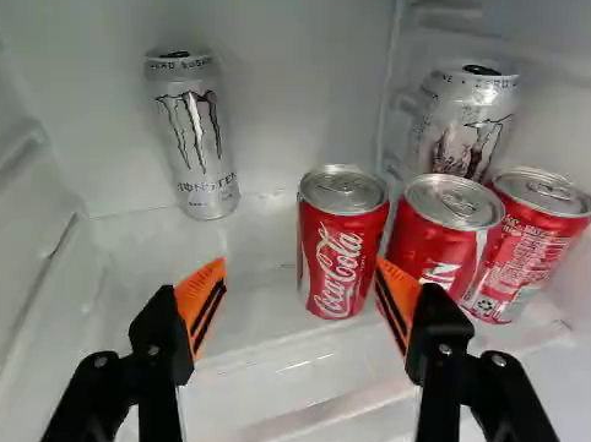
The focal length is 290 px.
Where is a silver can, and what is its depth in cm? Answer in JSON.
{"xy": [183, 78], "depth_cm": 23.0}
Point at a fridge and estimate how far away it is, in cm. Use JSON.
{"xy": [42, 227], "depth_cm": 26.1}
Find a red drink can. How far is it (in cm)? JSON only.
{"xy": [343, 201], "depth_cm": 17.3}
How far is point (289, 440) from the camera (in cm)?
16.6
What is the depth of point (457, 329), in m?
0.111
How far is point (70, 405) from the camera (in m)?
0.096
